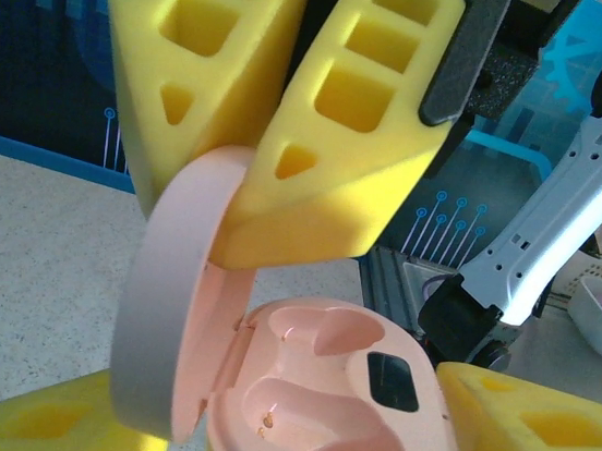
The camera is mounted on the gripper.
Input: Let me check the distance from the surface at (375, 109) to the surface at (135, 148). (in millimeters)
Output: 37 millimeters
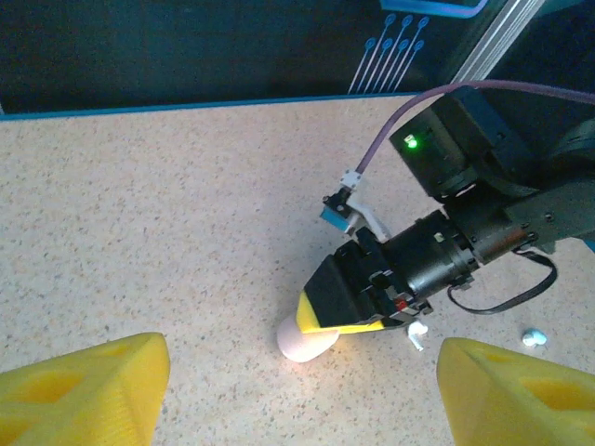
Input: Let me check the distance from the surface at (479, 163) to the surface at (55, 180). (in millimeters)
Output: 393 millimeters
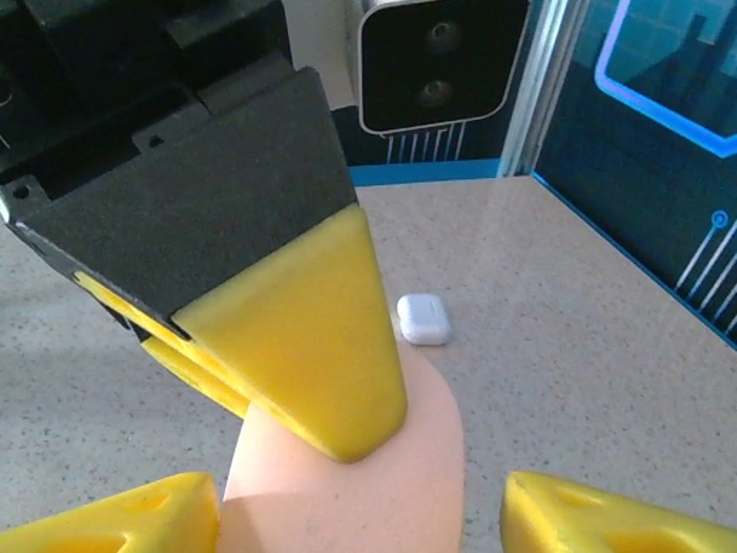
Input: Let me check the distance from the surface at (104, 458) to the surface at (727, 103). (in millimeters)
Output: 653 millimeters
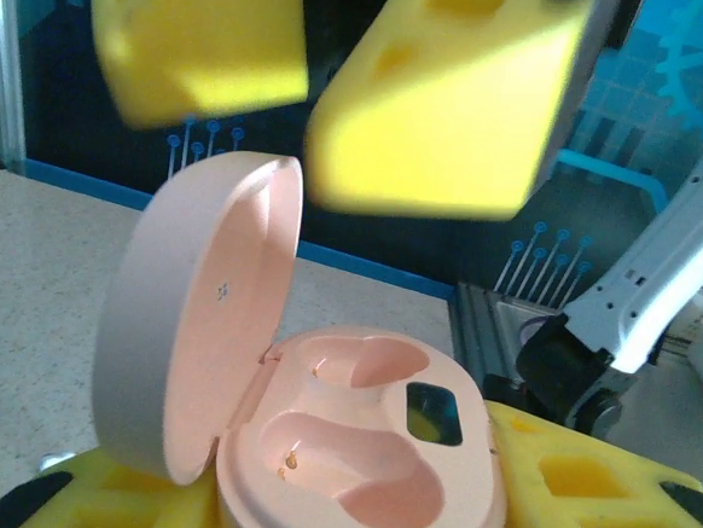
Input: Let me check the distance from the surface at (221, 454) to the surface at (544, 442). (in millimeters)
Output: 46 millimeters
